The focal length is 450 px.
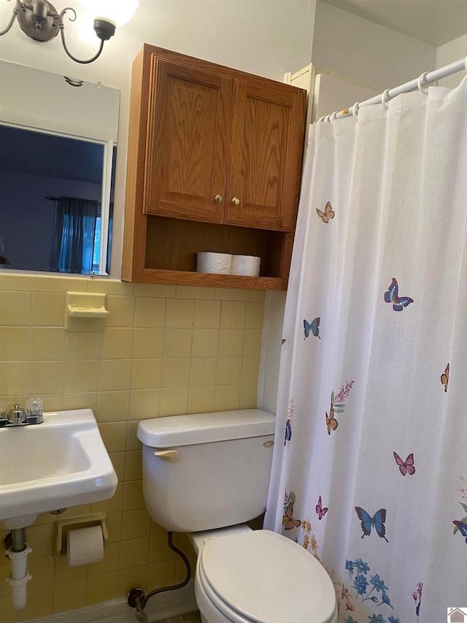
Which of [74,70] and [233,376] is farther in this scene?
[233,376]

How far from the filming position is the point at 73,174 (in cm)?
143

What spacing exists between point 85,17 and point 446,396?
59.3 inches

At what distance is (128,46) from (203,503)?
1.55 meters

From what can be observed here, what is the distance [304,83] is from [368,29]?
552 mm

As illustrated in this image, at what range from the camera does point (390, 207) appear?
1.25 meters

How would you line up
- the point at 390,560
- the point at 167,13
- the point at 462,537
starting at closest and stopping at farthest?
the point at 462,537 < the point at 390,560 < the point at 167,13

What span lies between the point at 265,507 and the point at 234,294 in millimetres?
810

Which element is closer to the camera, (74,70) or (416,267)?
(416,267)

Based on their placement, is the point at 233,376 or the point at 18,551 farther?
the point at 233,376

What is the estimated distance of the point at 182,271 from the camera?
1560 mm

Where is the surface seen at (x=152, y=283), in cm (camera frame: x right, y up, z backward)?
(-27, 9, -147)

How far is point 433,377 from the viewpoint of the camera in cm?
115

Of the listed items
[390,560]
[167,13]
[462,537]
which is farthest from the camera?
[167,13]

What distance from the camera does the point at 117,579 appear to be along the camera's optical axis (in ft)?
5.43

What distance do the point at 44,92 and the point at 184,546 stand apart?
169 centimetres

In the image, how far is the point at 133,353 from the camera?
1.60 m

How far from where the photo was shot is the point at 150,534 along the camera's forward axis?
169 centimetres

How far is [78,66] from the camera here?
1.42m

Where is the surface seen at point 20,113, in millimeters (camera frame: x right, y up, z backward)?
(-644, 599, -1360)

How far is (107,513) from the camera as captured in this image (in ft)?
5.26

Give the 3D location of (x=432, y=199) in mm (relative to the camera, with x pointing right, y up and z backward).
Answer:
(507, 287, -1146)

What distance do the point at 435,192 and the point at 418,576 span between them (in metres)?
1.00
